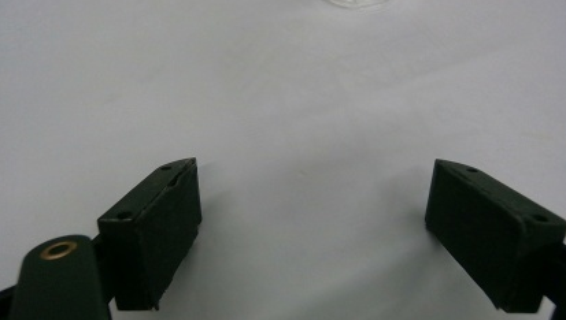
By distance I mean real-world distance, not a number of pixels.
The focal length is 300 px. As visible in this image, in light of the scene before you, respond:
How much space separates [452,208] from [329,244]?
4.1 cm

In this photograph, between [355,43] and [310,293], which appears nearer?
[310,293]

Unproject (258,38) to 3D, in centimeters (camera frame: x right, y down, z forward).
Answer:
(-1.2, -6.1, 15.0)

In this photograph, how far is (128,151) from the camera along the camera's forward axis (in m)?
0.120

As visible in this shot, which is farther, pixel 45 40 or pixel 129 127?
pixel 45 40

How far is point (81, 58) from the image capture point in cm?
14.6

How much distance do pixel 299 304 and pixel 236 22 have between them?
137 mm

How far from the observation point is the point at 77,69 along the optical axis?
0.468 ft

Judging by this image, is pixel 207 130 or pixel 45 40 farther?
pixel 45 40

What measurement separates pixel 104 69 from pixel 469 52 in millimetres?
177

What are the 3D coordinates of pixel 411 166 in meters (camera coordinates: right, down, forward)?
(0.050, 0.002, 0.115)

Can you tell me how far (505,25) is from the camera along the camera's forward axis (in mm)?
153

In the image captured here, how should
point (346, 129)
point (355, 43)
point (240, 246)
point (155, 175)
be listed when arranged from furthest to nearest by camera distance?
1. point (355, 43)
2. point (346, 129)
3. point (240, 246)
4. point (155, 175)

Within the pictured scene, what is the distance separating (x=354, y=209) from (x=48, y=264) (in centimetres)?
8.7

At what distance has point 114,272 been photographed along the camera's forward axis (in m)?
0.064

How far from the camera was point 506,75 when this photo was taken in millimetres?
137

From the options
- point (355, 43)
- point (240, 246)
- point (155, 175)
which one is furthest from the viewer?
point (355, 43)

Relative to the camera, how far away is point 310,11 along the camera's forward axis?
16.0cm

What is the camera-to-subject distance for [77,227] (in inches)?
4.18

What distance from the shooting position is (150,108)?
0.428 ft

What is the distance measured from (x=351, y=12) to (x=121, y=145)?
132 mm

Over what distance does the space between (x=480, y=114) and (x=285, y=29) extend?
0.100 metres

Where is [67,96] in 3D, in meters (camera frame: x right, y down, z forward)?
(-0.097, -0.029, 0.134)
